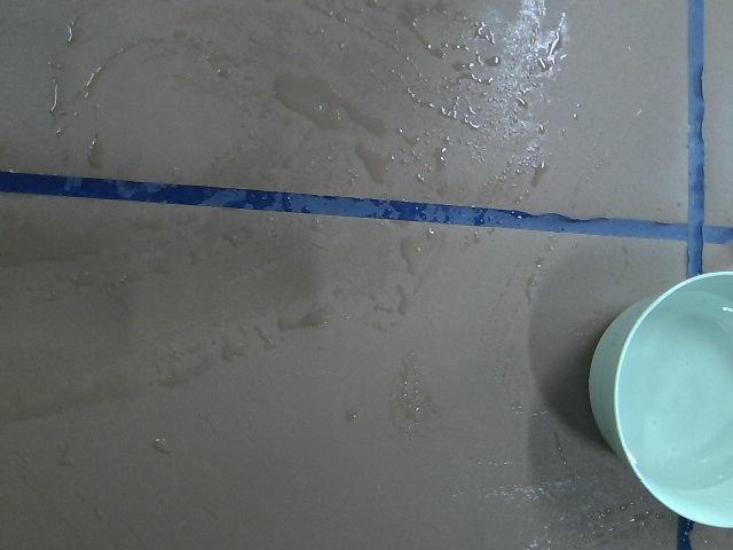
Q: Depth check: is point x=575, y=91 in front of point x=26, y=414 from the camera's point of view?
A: Nope
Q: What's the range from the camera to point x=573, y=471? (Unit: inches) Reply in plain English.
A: 11.2 inches or so.
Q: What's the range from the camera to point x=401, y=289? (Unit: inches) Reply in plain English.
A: 11.0 inches.
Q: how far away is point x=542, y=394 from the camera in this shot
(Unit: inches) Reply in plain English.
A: Maybe 11.2 inches.
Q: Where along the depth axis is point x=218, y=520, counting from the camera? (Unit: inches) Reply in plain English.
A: That's 10.3 inches.
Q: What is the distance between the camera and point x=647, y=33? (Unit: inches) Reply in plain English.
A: I'd say 11.8 inches.
